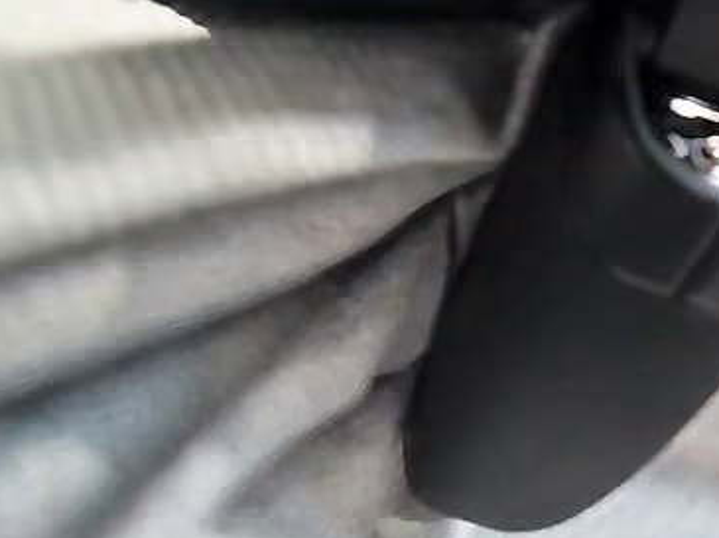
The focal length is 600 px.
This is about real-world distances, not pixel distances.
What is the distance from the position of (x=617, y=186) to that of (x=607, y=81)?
0.01 metres

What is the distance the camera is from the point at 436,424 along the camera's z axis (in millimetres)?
101

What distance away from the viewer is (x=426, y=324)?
0.341 feet

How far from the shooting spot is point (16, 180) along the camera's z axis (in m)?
0.08

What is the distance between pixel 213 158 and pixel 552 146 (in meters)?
0.04

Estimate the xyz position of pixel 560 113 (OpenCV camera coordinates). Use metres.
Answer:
(0.022, -0.017, 0.063)

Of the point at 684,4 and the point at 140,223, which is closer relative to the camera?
the point at 684,4

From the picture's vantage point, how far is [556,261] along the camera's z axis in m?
0.07

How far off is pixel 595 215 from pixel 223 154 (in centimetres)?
4.5

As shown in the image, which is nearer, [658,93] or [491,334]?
[658,93]

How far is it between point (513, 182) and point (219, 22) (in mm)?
43

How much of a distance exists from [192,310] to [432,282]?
1.56 inches

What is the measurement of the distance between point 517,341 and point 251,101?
0.155ft

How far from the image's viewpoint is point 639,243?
6.1 centimetres

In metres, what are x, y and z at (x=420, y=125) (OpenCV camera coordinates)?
(0.008, -0.019, 0.078)

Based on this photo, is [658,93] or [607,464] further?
[607,464]

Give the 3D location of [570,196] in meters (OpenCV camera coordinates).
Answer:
(0.024, -0.008, 0.065)

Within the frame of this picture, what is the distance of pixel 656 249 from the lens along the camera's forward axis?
0.199 ft

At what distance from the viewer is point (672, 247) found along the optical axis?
0.06 metres

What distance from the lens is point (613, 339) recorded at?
0.07 m

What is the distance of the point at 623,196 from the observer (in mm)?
59
